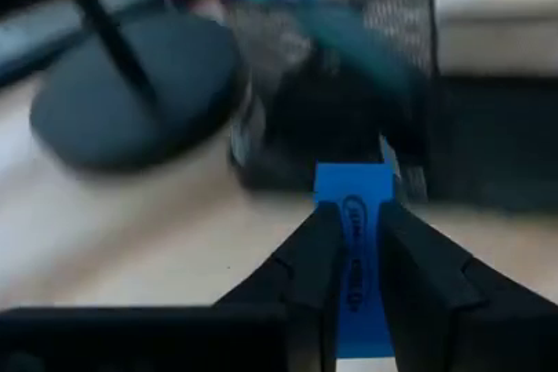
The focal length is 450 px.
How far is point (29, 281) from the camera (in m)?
0.248
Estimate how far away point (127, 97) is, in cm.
29.1
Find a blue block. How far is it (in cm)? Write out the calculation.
Location: (356, 185)
Edges: (354, 164), (354, 357)
Apparent size = 357 − 164 = 193 px
Physical size ≈ 4.3 cm
Depth = focal length × physical size / apparent size = 450 × 4.3 / 193 = 10.0 cm
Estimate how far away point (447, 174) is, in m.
0.236
